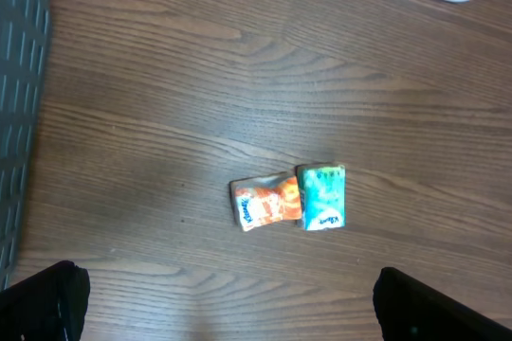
Prompt: Moving forward 19 in along where it's aimed, does the hand stay short of the small orange packet?
Options: No | Yes
Response: No

Prompt: gripper has to go right for the small orange packet?
Options: No | Yes
Response: Yes

